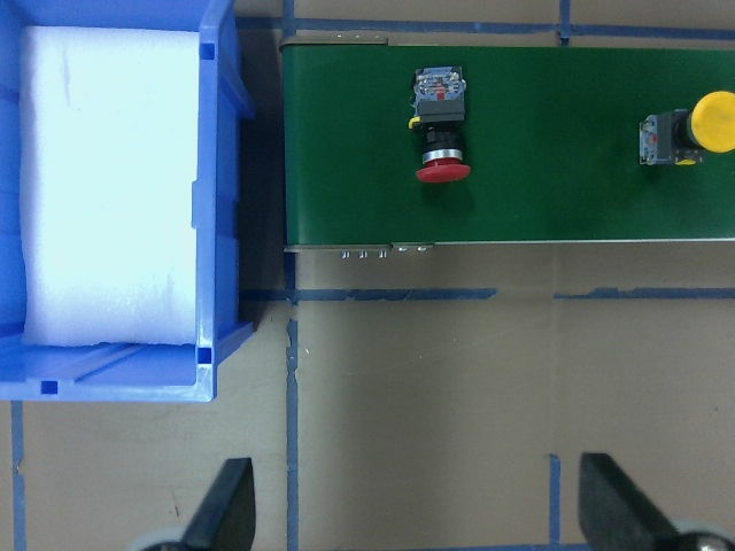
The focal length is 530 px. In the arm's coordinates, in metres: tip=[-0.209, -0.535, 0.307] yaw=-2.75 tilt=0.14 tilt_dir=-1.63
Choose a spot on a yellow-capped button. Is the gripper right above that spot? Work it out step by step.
Yellow-capped button: pixel (713, 115)
Going straight down, the gripper lands at: (366, 347)
Gap right in the picture ≈ 0.218 m
Gap up in the picture ≈ 0.160 m
Picture right, in the arm's axes = (cos(yaw), sin(yaw)) = (cos(-2.75), sin(-2.75)) = (-0.924, -0.382)
Picture up, in the arm's axes = (-sin(yaw), cos(yaw)) = (0.382, -0.924)
Move = gap right * picture right + gap up * picture up = 0.218 * (-0.924, -0.382) + 0.160 * (0.382, -0.924) = (-0.140, -0.231) m
New position = tip + move = (-0.209, -0.535) + (-0.140, -0.231) = (-0.349, -0.766) m
Distance to move = sqrt((-0.140)^2 + (-0.231)^2) = 0.270 m
Lined up (within 0.02 m)? 0.270 >= 0.02, so no
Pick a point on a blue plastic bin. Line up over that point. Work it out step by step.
Blue plastic bin: pixel (103, 372)
Going straight down, the gripper lands at: (366, 347)
Gap right in the picture ≈ -0.179 m
Gap up in the picture ≈ 0.001 m
Picture right, in the arm's axes = (cos(yaw), sin(yaw)) = (cos(-2.75), sin(-2.75)) = (-0.924, -0.382)
Picture up, in the arm's axes = (-sin(yaw), cos(yaw)) = (0.382, -0.924)
Move = gap right * picture right + gap up * picture up = -0.179 * (-0.924, -0.382) + 0.001 * (0.382, -0.924) = (0.166, 0.067) m
New position = tip + move = (-0.209, -0.535) + (0.166, 0.067) = (-0.043, -0.468) m
Distance to move = sqrt(0.166^2 + 0.067^2) = 0.179 m
Lined up before the move (within 0.02 m)? 0.179 >= 0.02, so no
